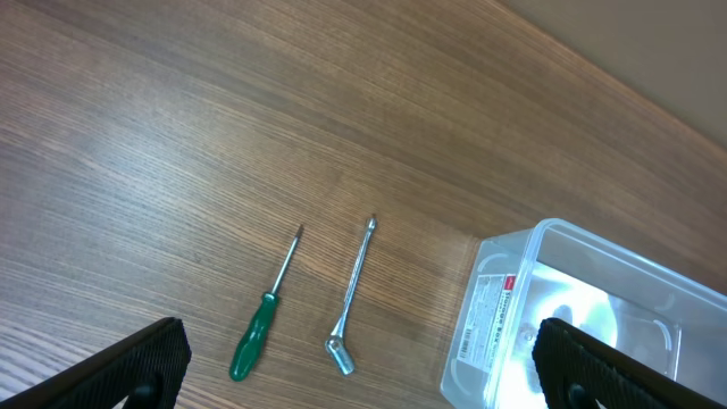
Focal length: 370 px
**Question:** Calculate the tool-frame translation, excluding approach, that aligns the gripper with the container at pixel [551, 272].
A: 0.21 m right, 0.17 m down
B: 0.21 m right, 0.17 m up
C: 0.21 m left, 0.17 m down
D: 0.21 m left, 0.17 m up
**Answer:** A

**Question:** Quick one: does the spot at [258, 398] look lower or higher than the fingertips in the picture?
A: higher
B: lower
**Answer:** B

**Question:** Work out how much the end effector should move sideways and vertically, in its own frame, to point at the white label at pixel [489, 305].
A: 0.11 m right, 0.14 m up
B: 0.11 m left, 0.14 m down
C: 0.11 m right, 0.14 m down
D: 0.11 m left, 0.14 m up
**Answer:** C

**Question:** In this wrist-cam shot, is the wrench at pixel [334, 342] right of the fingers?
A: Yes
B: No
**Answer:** B

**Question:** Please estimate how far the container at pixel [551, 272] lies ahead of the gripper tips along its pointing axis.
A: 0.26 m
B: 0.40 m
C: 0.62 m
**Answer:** A

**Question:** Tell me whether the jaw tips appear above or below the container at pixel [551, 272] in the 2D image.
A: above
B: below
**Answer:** B

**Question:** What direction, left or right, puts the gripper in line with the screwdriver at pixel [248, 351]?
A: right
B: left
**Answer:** B

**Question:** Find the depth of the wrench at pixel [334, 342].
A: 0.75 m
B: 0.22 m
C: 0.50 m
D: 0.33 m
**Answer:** D

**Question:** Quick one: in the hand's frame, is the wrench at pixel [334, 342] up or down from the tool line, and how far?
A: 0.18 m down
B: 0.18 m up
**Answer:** A

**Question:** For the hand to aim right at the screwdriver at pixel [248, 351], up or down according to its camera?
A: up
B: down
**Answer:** B

